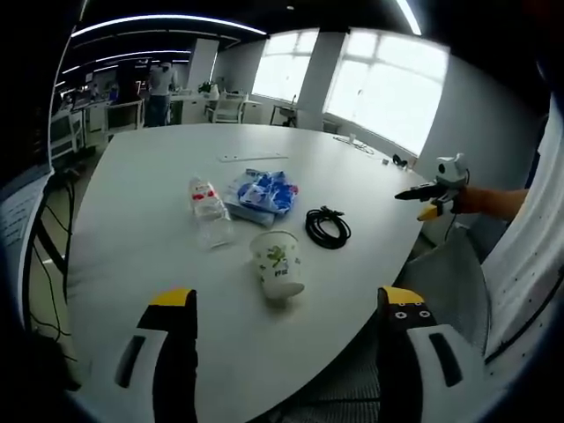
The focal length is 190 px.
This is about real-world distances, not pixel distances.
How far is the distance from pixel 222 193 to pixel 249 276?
0.23 metres

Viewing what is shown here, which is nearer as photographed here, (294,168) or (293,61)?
(294,168)

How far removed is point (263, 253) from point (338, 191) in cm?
42.3

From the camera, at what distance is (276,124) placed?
3.29 metres

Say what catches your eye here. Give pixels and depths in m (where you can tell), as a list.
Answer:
- grey chair (448, 282)
- blue packet (263, 191)
- white table (141, 176): 0.383 m
- coiled black cable (328, 226)
- paper cup (278, 264): 0.228 m
- clear plastic bottle (207, 207)

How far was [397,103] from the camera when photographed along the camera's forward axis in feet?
6.30

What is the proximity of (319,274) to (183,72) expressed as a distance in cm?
658.4

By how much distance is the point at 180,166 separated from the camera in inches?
18.60

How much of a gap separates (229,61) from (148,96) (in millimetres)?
4331

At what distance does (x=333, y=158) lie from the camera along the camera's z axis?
3.086 feet

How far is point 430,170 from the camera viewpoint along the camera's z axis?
177.5 centimetres

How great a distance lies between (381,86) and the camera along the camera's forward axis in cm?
199.7

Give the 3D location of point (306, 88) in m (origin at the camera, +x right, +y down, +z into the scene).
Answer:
(0.353, -2.233, 2.888)

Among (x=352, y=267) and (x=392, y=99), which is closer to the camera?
(x=352, y=267)

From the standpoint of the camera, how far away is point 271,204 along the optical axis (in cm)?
37.7

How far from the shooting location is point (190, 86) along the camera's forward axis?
164.88 inches

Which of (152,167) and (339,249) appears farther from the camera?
(152,167)

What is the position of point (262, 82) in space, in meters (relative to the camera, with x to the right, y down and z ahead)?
(-0.611, -3.121, 3.750)
